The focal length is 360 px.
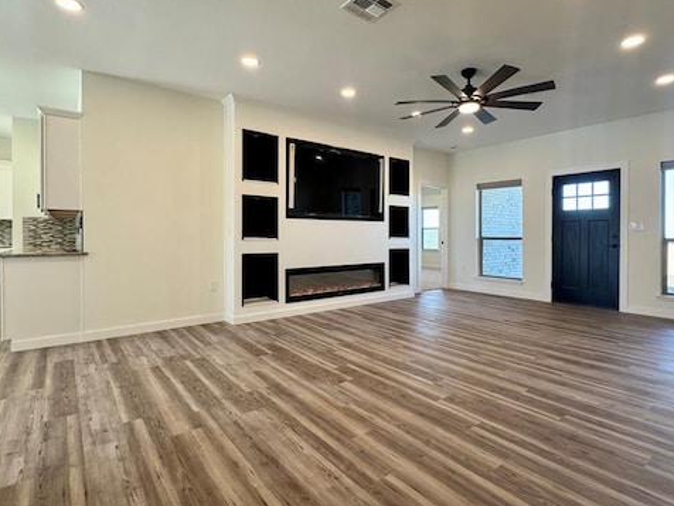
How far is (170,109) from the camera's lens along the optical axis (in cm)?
454

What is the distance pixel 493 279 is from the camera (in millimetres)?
7198

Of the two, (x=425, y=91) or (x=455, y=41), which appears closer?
(x=455, y=41)

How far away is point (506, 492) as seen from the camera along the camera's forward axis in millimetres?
1667

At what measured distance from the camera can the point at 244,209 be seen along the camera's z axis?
16.3 ft

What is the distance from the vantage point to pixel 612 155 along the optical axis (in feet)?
18.2

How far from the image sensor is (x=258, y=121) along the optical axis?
195 inches

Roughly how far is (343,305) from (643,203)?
480 cm

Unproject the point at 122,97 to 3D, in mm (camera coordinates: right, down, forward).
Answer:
(-2497, -1831, 4241)

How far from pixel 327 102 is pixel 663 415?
4613mm

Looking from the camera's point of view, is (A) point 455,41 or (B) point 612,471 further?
(A) point 455,41

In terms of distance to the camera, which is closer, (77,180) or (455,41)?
(455,41)

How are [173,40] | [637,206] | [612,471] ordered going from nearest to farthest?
[612,471] < [173,40] < [637,206]

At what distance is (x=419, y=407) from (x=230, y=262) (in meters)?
3.24

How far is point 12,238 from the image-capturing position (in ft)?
20.9

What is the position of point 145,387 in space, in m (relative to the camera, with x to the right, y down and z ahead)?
(-1.46, 1.02, 2.87)

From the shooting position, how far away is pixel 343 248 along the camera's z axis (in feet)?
19.5

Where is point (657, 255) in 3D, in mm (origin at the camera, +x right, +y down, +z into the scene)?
(4670, 27, 5159)

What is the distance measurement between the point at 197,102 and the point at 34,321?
308cm

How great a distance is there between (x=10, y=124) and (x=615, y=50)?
834 cm

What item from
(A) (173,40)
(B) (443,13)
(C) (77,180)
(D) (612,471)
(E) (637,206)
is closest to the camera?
(D) (612,471)

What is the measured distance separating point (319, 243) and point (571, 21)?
3.95 metres

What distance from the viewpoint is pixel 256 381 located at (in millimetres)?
2953
